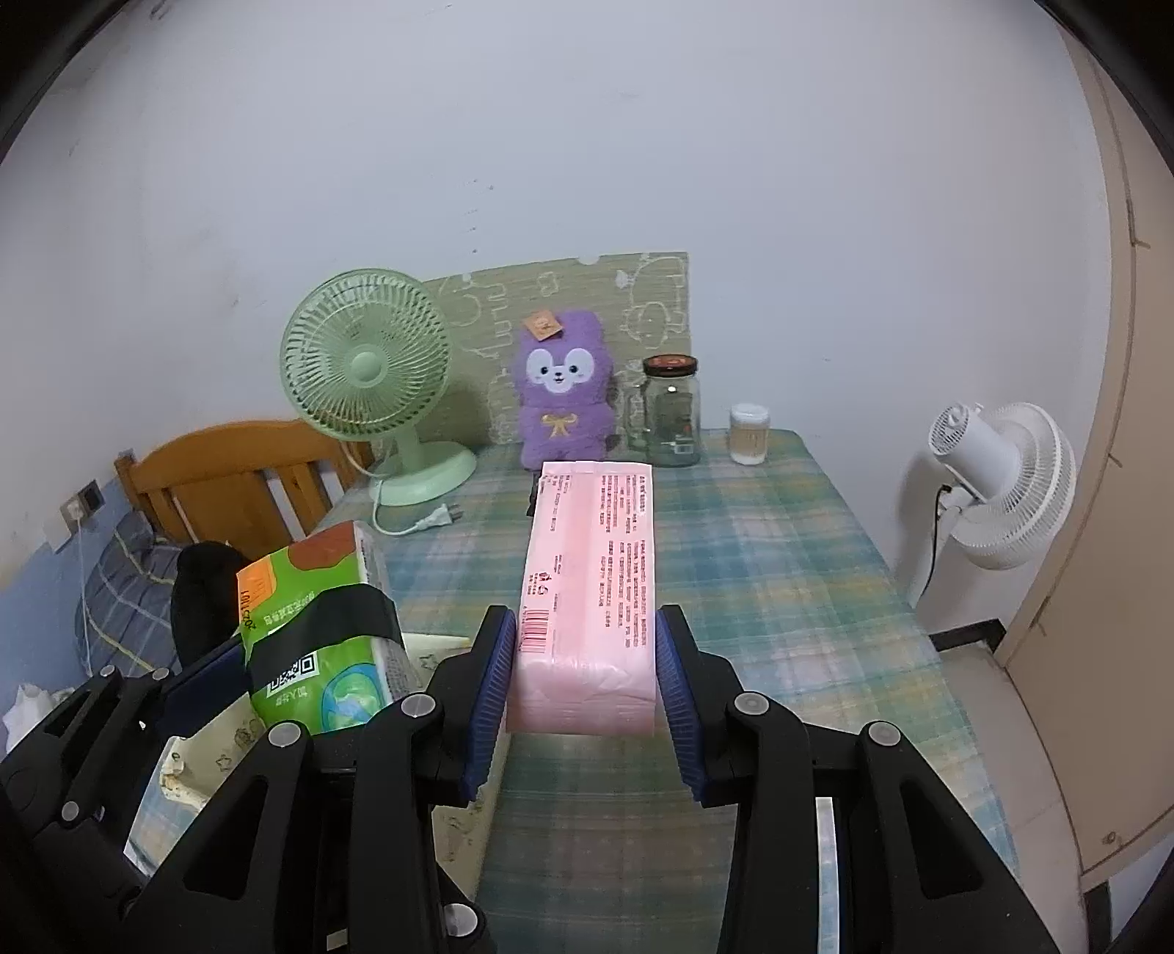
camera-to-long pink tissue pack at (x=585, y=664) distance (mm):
112
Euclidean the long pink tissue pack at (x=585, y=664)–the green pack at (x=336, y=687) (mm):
65
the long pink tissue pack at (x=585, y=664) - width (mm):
37
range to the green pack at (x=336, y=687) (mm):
96
